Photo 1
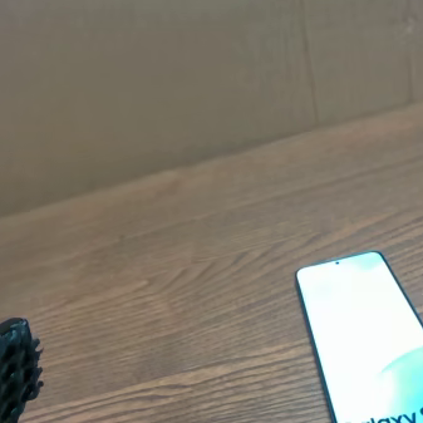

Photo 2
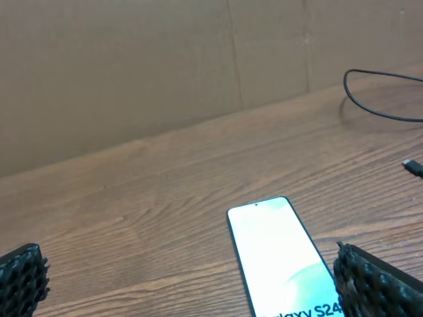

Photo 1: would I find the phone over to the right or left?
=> right
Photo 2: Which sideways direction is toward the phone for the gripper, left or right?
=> right
